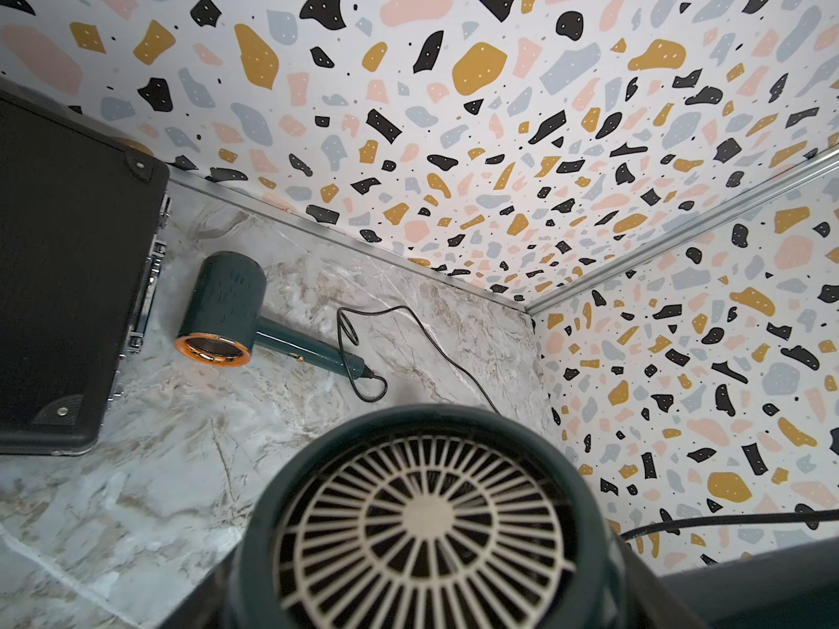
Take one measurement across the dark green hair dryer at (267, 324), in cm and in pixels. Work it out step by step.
Physical size ≈ 21.6 cm
Edge pixels: (191, 297), (357, 356)
Size in pixels = √((357 − 191)² + (356 − 297)²) = 176 px
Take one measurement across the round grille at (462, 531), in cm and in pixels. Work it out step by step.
Physical size ≈ 5.6 cm
Edge pixels: (280, 531), (572, 531)
Size in pixels = 572 − 280 = 292 px
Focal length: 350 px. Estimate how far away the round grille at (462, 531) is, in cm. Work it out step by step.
Distance from the camera = focal length × physical size ÷ size in pixels = 350 × 5.6 ÷ 292 = 6.7 cm
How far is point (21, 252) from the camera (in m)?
0.295
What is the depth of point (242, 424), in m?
0.420
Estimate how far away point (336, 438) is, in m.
0.084
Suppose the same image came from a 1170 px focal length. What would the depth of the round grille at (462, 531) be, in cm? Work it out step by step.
Distance from the camera = focal length × physical size ÷ size in pixels = 1170 × 5.6 ÷ 292 = 22.4 cm
